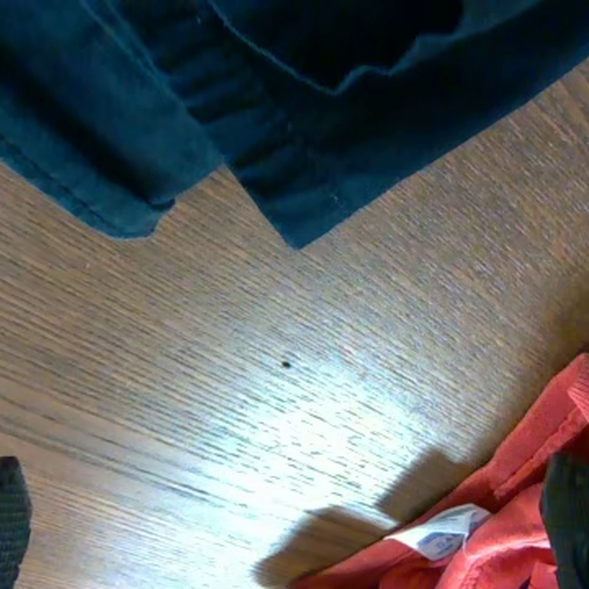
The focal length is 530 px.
In an unaltered print of this photo, which half, right or left, should you tell a friend to check for the part of the navy garment at pixel (121, 92)?
Answer:
left
If this image were split down the middle into two tiles, which tile would hold the part of the navy garment at pixel (121, 92), left or right?
Answer:
left
Would swinging the camera left bring the small white label at pixel (436, 539) closer to the middle of the image?
Answer:
no
